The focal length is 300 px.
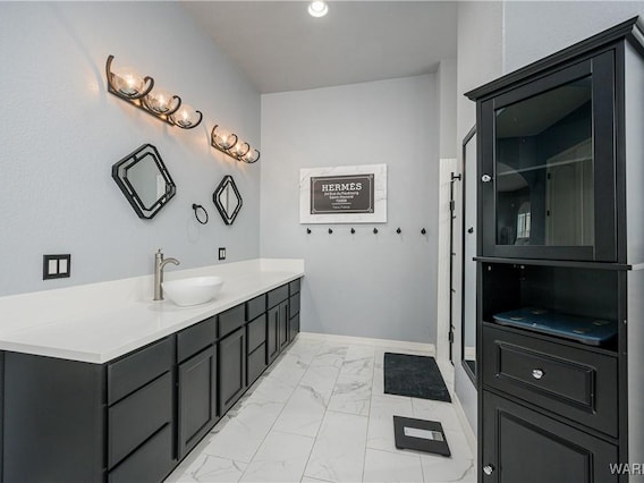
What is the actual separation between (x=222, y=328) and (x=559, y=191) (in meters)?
1.83

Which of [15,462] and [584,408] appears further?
[15,462]

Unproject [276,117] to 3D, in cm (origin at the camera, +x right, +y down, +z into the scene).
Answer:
(-58, -155, 372)

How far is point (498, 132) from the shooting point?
121cm

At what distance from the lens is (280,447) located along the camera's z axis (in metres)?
1.78

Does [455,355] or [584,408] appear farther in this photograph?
[455,355]

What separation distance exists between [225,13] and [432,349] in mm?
3733

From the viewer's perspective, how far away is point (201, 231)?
256 cm

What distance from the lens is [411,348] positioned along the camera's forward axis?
3.37 m

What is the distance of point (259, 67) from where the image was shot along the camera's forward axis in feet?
10.4

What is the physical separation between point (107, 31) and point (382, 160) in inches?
104

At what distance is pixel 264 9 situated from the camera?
2.34 m

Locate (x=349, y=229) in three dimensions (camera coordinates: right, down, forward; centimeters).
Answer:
(32, -14, 353)

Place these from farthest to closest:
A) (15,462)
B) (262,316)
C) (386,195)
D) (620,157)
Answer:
(386,195)
(262,316)
(15,462)
(620,157)

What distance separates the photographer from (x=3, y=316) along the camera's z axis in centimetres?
120

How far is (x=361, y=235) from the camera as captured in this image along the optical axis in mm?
3499

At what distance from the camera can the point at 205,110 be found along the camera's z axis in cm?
264

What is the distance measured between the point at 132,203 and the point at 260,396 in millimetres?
1697

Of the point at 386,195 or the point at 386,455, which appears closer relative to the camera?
the point at 386,455

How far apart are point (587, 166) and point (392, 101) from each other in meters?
2.78

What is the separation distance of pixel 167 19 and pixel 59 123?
1.29m

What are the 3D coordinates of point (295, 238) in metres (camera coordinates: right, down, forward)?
(-0.33, -0.03, 3.67)

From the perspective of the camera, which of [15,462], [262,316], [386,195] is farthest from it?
[386,195]
